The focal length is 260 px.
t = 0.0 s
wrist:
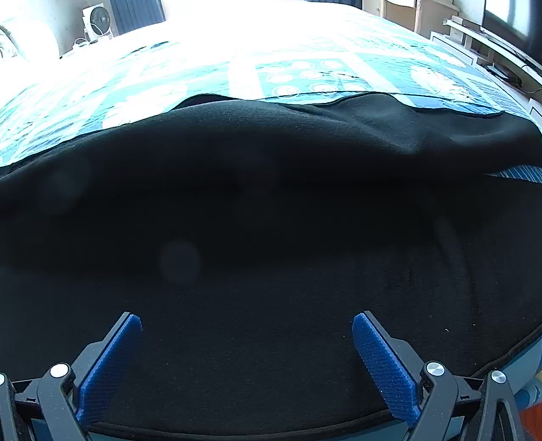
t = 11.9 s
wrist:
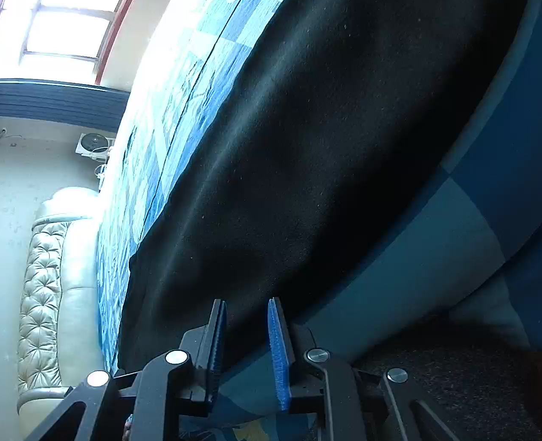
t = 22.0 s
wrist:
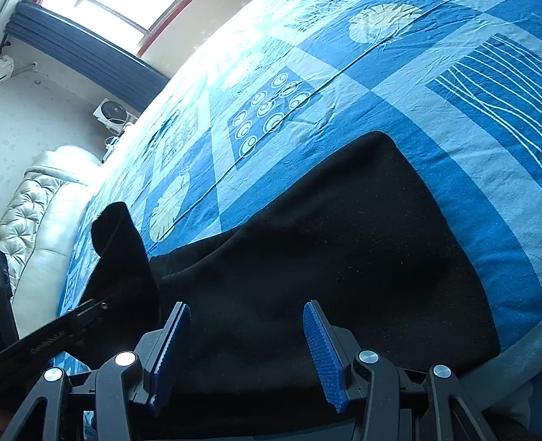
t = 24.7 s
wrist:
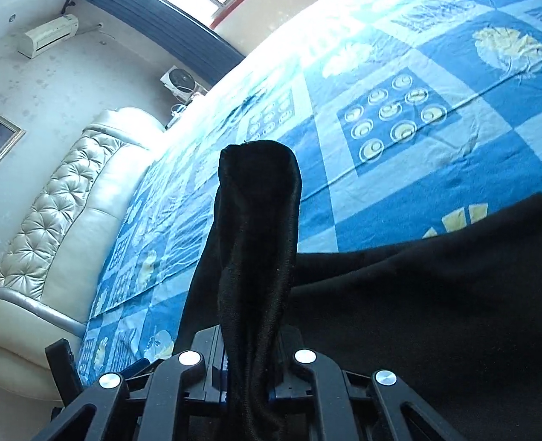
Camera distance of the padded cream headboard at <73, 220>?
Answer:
1.09m
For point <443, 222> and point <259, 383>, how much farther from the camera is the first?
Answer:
0.11m
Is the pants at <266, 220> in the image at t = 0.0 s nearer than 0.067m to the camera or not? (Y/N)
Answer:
N
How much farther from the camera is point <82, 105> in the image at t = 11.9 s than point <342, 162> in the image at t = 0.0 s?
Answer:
2.02m
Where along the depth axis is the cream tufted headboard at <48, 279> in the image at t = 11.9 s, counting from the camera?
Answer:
1.13m
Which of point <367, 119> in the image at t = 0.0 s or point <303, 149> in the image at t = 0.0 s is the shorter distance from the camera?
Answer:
point <303, 149> in the image at t = 0.0 s
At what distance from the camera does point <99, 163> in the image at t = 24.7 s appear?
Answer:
1.36m
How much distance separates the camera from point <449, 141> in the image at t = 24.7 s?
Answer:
0.21m
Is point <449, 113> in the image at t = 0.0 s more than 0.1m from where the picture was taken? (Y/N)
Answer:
Y
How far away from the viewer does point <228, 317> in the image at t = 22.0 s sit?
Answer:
0.19m
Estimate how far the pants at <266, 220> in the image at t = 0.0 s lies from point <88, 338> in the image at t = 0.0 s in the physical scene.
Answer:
0.13m
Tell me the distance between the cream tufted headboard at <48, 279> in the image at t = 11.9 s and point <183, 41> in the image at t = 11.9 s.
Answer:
1.56m
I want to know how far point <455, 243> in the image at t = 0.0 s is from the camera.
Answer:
0.15m
